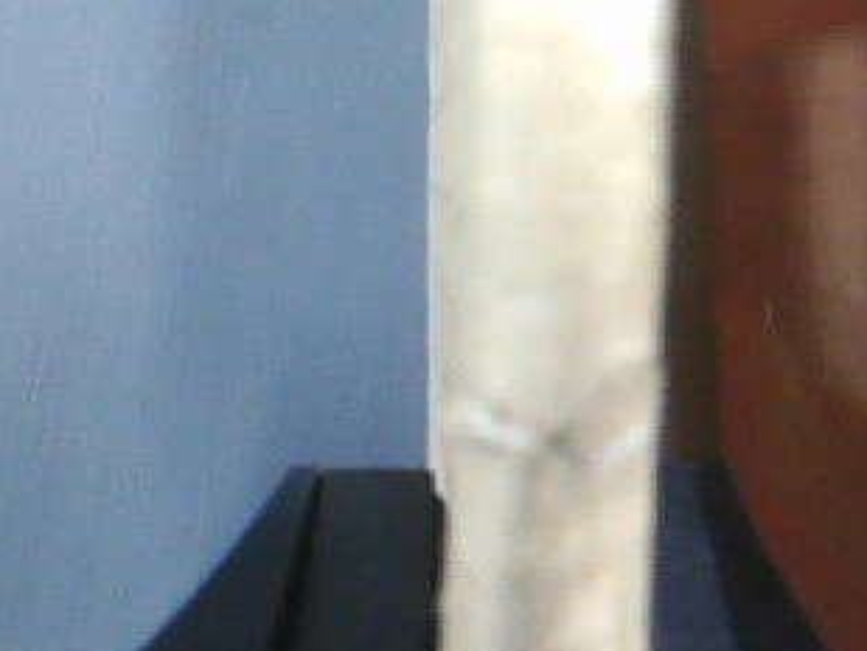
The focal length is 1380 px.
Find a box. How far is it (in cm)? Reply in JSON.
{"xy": [542, 110], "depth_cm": 8.4}
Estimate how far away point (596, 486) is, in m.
0.085
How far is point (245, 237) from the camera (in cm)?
37.8
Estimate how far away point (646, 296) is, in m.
0.085
